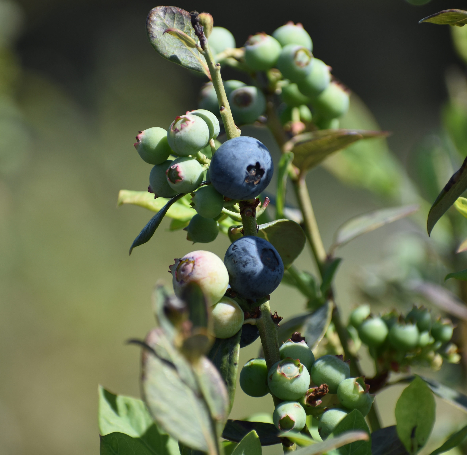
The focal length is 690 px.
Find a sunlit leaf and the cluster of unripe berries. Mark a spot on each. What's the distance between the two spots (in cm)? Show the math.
Sunlit leaf: pixel (369, 223), depth ≈ 21.8 cm
Cluster of unripe berries: pixel (292, 83), depth ≈ 20.3 cm
Offset in the image plane ≈ 4.8 cm
Depth offset = 21.8 − 20.3 = 1.5 cm
Straight-line distance = √(offset in the image plane² + depth offset²) = √(4.8² + 1.5²) = 5.0 cm
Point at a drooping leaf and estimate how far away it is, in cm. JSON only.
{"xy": [323, 144], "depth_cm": 20.1}
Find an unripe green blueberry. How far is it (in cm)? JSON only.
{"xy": [201, 274], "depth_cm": 14.0}
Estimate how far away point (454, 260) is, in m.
0.283
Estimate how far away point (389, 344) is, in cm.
19.5
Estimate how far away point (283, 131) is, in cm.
20.9
